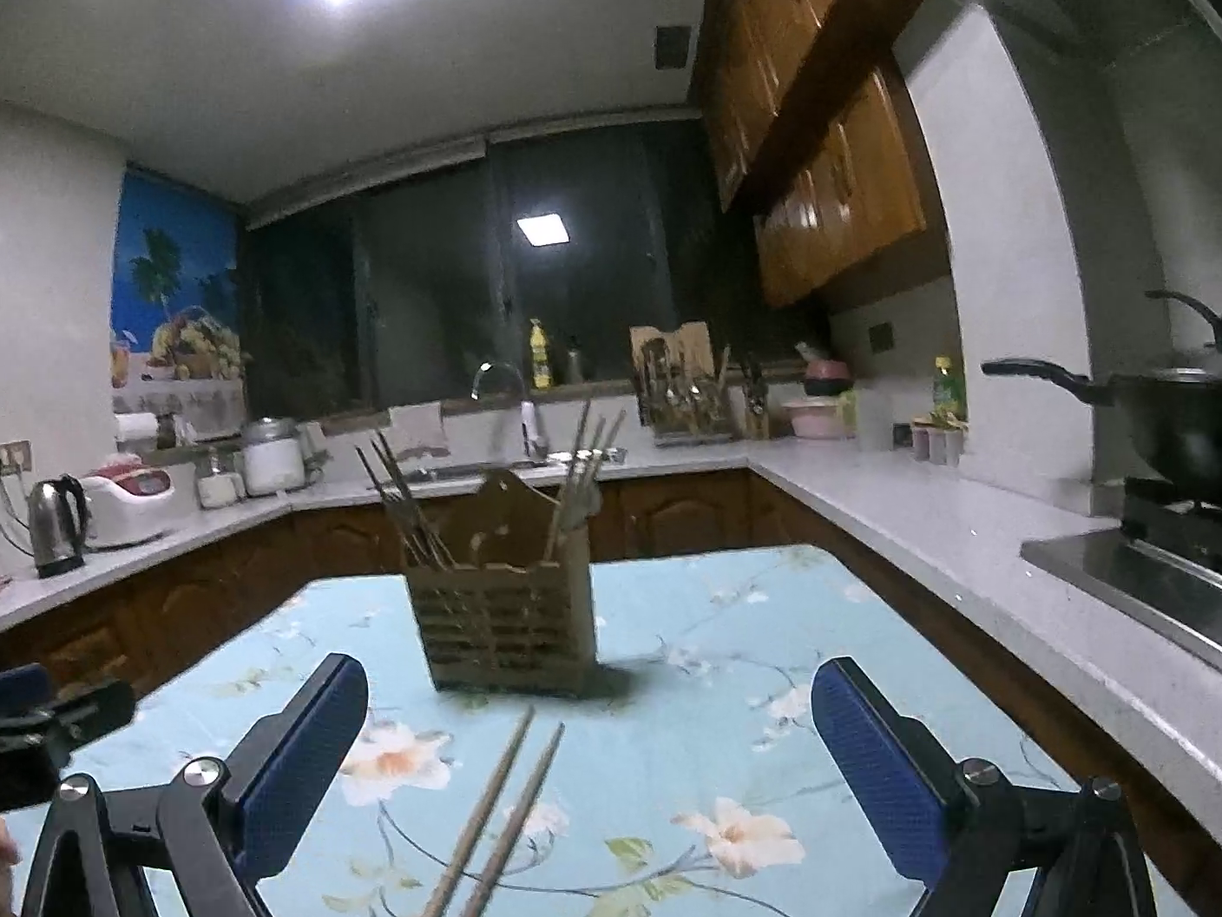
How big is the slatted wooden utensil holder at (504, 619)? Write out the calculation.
Real span ≈ 18.6 cm
Edge pixels: (490, 476), (506, 689)
Span in pixels = sqrt((506 - 490)^2 + (689 - 476)^2) = 214 px
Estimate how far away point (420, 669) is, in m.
0.489
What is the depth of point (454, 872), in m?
0.233
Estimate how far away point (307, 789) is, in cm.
7.7
